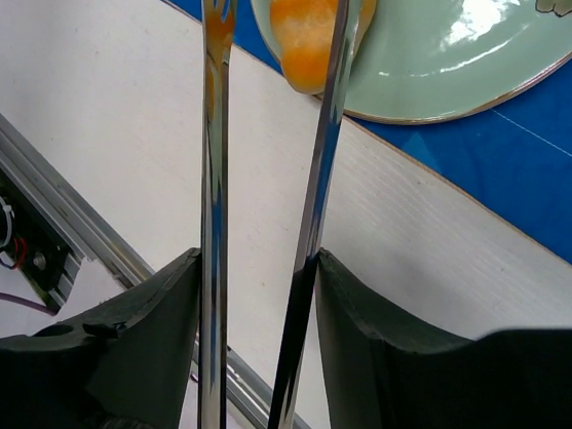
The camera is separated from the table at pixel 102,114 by 14.1 inches.
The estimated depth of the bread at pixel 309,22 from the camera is 7.8 inches.
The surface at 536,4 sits 7.3 inches from the camera.
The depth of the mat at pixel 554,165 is 7.8 inches.
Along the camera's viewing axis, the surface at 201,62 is 11.5 inches out.
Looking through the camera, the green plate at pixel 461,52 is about 8.0 inches away.
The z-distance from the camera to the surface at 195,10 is 11.2 inches.
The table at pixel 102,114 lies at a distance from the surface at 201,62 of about 4.9 inches.
